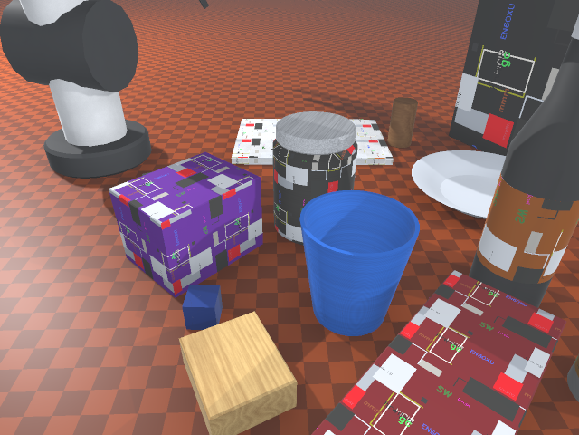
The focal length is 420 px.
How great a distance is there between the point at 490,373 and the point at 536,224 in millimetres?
132

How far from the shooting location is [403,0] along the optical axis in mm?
2298

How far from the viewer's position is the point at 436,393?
212 mm

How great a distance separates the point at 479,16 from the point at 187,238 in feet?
1.68

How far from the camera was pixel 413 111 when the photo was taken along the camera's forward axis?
61.3 centimetres

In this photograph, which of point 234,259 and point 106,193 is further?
point 106,193

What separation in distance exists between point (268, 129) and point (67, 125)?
0.945 ft

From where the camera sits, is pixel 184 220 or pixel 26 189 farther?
pixel 26 189

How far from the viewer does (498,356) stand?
0.23 metres

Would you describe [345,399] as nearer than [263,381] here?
Yes

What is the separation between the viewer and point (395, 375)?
22.1 cm

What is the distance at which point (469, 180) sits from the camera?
0.55m

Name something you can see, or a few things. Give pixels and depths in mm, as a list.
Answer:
- cup (352, 277): 289 mm
- cube (202, 306): 326 mm
- cylinder (402, 121): 620 mm
- jar (309, 164): 377 mm

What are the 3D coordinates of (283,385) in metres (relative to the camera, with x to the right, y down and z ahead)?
(-0.004, 0.106, 0.265)

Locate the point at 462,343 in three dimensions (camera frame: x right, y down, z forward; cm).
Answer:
(9.8, 7.2, 23.8)

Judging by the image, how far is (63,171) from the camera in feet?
1.81

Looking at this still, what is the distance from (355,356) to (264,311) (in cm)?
8.5

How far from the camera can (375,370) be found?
0.22 meters
